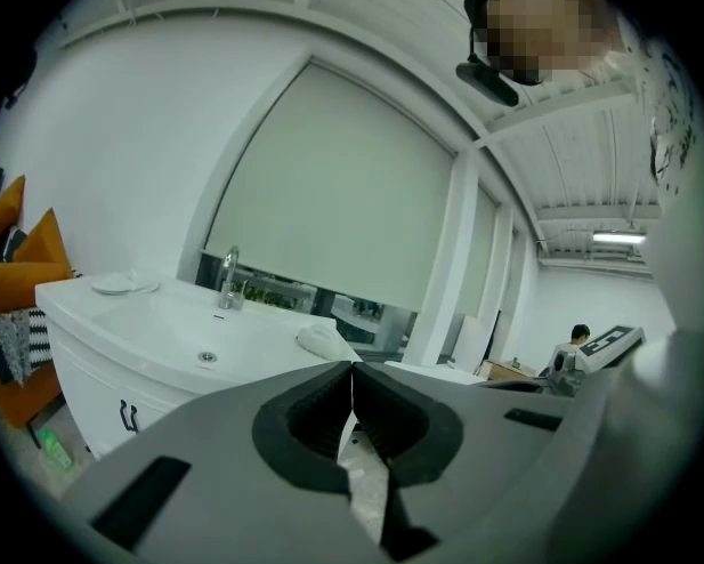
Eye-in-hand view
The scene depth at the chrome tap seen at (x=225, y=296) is 52.5cm.
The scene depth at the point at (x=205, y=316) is 45.2cm.
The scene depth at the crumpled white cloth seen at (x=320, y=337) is 51.0cm.
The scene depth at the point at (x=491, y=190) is 146.0cm.
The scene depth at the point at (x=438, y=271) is 122.5cm.
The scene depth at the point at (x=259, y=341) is 46.1cm.
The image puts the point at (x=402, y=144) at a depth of 94.8cm.
